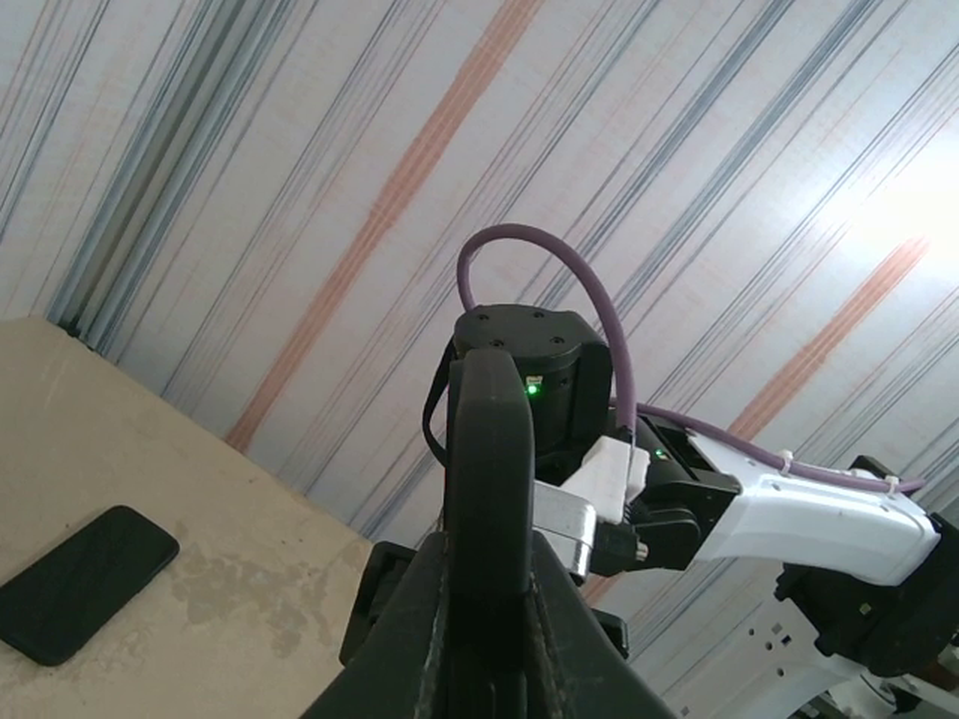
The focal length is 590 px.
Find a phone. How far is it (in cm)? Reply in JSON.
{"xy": [54, 605], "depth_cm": 44.1}
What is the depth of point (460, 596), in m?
0.075
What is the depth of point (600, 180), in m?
0.684
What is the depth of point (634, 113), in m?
0.663
